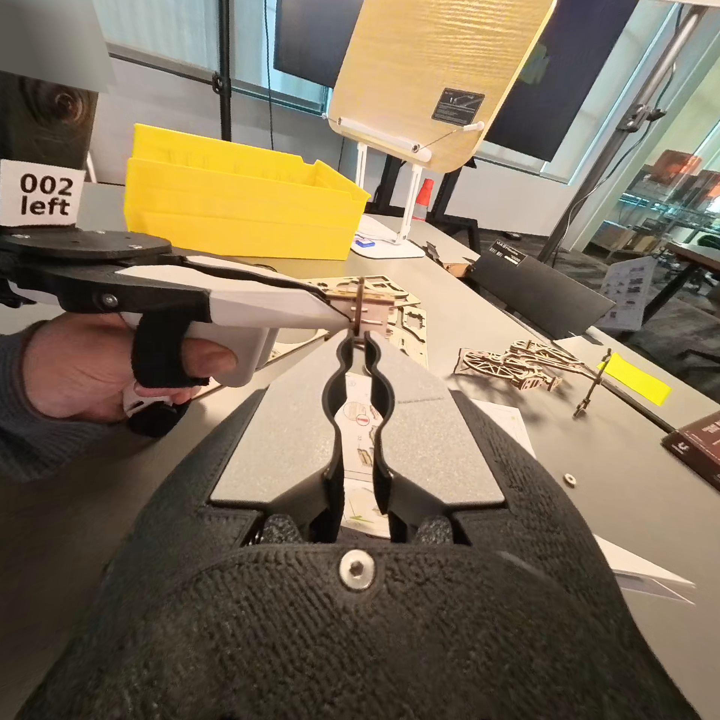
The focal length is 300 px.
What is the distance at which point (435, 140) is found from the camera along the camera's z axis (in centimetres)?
43.9

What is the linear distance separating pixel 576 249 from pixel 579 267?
41.60 inches

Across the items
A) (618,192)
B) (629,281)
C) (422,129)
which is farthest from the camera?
(618,192)

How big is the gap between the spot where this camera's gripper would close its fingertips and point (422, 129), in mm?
472

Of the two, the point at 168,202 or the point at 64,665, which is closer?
the point at 64,665

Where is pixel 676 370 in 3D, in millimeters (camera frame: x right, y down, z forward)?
(2232, 73, 2129)

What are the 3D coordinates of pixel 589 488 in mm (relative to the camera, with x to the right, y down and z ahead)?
(189, 106, 249)

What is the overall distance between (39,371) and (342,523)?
0.565ft

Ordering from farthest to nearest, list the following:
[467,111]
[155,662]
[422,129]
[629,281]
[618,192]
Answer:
[618,192], [629,281], [422,129], [467,111], [155,662]

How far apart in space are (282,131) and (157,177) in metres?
2.68

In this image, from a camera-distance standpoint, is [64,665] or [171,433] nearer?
[64,665]

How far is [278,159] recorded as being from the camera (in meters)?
0.52

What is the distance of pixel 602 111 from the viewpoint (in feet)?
12.08

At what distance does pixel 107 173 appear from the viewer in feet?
6.83

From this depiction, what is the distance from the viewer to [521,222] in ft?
14.06

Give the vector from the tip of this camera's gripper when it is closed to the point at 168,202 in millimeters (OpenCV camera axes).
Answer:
(-212, -161, 181)

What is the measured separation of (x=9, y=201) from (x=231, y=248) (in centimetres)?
28.0

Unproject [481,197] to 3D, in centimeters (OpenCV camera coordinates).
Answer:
(147.8, -197.6, 368.0)

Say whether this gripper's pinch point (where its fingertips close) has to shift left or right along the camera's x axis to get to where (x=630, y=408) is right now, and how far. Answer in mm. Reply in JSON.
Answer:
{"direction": "right", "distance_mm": 320}

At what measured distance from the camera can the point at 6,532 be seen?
14.3cm

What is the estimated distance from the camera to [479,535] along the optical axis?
5.8 cm

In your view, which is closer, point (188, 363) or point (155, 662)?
point (155, 662)

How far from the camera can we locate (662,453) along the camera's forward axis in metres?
0.30

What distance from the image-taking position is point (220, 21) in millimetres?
675

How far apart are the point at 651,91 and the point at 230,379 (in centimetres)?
80.4

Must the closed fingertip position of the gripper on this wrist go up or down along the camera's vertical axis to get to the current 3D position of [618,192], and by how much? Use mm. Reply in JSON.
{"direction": "up", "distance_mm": 2258}

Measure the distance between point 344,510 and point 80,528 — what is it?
0.14 metres
